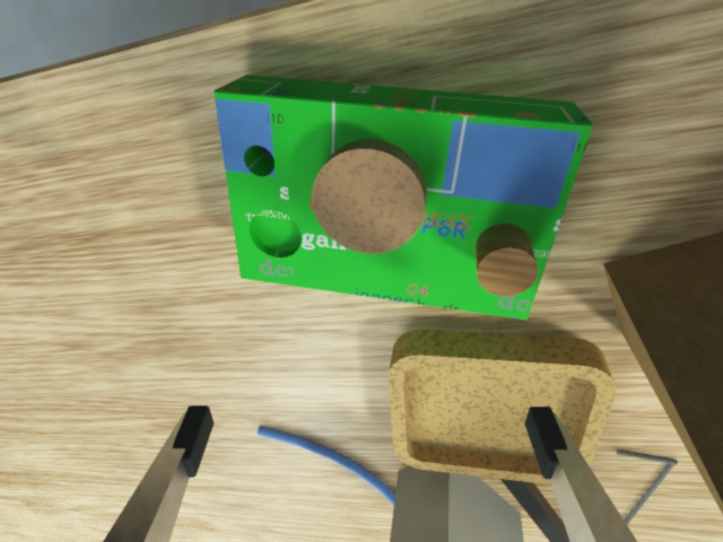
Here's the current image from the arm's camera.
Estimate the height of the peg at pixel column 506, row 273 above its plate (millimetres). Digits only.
17

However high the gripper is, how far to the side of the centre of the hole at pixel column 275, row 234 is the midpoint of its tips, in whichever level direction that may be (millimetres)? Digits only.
56

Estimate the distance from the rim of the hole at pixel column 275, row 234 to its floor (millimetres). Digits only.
5

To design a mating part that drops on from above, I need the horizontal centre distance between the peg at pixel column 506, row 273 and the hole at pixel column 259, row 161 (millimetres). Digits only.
93

